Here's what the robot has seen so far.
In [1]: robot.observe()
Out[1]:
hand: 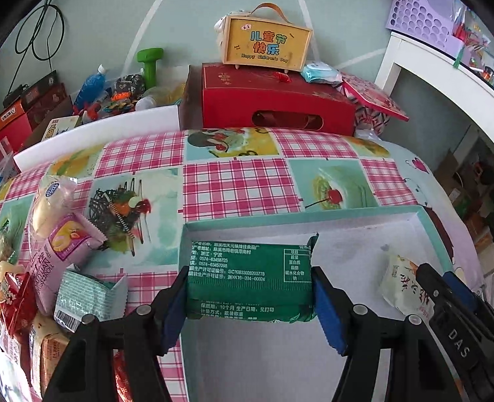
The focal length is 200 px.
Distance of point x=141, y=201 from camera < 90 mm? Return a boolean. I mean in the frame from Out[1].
false
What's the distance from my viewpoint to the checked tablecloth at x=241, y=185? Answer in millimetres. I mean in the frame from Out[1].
224
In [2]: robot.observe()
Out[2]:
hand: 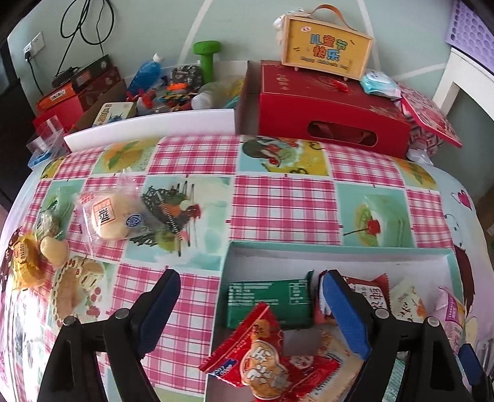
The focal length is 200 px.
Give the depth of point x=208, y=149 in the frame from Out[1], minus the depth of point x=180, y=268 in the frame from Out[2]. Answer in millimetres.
56
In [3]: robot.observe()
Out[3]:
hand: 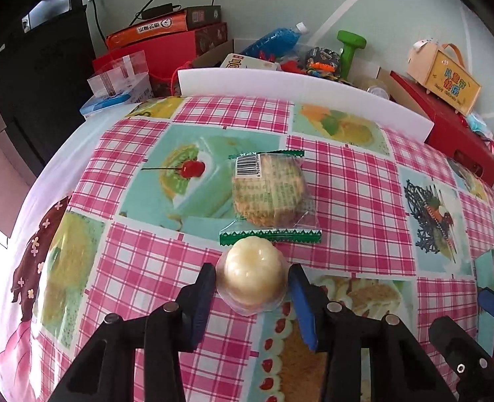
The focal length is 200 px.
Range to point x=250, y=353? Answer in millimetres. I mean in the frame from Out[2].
107
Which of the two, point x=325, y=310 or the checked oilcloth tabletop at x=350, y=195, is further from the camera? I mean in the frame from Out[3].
checked oilcloth tabletop at x=350, y=195
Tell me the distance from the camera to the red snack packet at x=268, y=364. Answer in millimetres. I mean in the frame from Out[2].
94
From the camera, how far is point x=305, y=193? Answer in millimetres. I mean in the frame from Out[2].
239
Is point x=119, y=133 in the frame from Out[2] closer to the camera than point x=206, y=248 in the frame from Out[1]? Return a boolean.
false
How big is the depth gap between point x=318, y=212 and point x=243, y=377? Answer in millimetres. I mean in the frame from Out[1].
70
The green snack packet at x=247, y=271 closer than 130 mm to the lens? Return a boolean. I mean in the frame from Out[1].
true
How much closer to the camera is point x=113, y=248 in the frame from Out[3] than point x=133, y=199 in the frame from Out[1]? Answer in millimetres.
73
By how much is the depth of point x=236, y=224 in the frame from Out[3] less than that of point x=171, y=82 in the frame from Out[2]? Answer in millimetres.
318
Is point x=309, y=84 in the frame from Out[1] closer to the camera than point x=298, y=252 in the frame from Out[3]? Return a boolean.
false
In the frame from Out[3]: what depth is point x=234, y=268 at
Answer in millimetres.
91
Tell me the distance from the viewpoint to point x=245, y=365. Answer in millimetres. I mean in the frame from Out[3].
88
